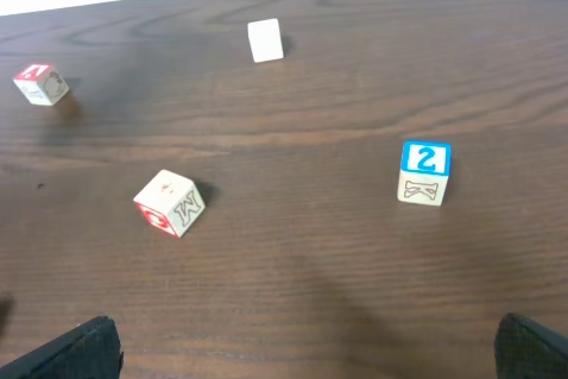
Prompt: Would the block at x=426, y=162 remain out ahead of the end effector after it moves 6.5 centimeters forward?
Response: Yes

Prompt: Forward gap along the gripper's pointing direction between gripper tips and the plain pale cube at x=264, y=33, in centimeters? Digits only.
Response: 35.0

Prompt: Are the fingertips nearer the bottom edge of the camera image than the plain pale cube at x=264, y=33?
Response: Yes

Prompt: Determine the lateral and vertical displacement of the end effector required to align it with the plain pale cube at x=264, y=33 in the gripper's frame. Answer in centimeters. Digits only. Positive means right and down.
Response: (-4.0, -6.6)

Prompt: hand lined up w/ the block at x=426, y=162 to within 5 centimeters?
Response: No

